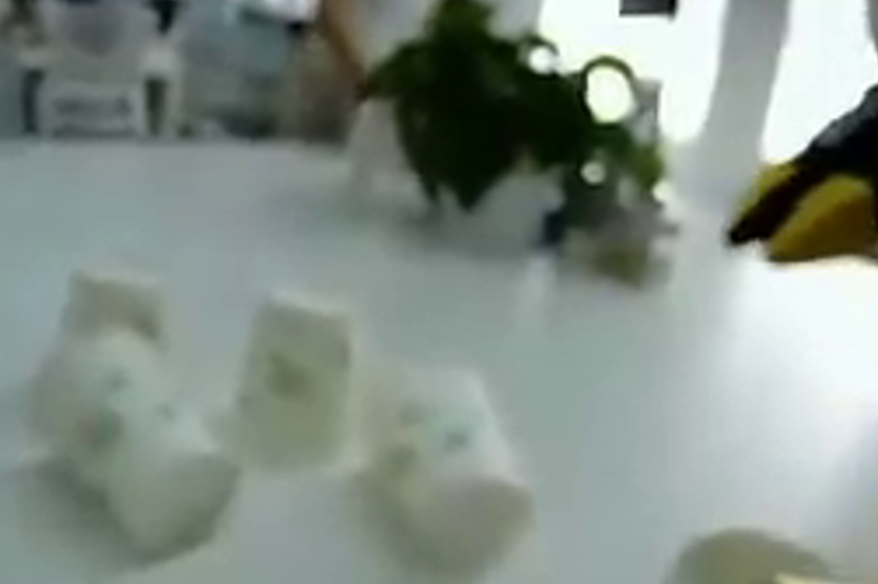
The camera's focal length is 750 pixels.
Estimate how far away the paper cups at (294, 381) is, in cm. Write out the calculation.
Physical span ≈ 5.9 cm
Edges: (243, 368), (351, 396)
Span in the image = √((351 - 243)² + (396 - 368)²) = 112 px
Distance from the camera = focal length × physical span / span in the image = 750 × 5.9 / 112 = 39.5 cm
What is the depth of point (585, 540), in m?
0.359
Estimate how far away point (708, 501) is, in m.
0.409
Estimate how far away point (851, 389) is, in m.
0.653
